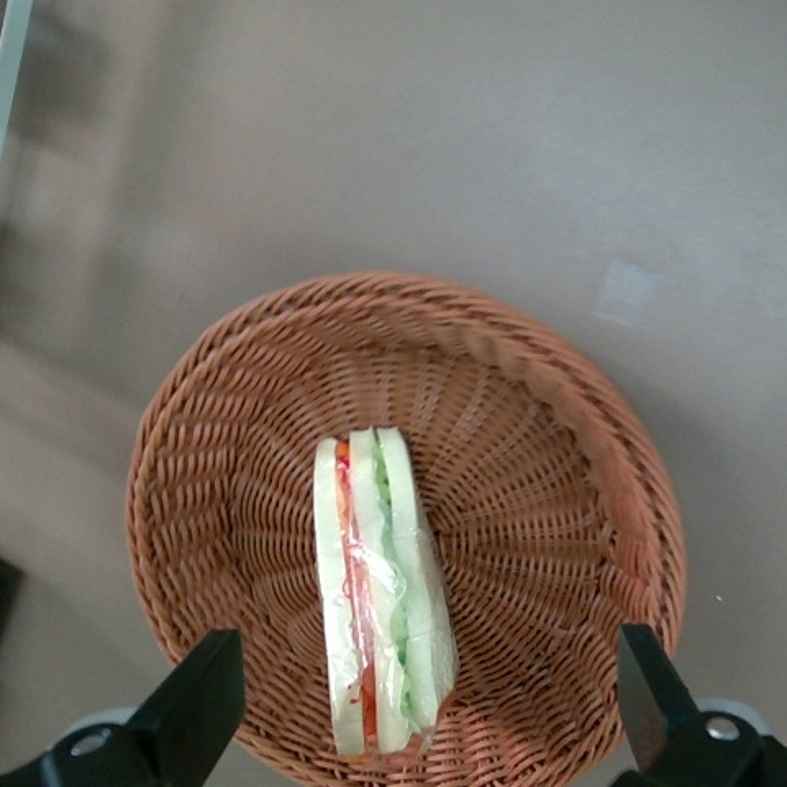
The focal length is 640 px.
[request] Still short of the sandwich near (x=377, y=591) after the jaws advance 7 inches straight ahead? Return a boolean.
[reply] false
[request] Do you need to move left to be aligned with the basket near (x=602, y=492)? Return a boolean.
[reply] false
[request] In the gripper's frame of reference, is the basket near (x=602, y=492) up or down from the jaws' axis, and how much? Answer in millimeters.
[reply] down by 25
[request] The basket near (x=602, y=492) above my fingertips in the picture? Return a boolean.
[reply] true
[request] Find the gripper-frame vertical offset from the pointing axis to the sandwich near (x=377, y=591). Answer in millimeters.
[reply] down by 53
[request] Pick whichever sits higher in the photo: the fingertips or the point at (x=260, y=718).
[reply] the fingertips
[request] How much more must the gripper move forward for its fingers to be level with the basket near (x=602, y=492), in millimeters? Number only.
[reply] 175
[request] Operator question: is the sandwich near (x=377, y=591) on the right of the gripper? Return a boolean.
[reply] false
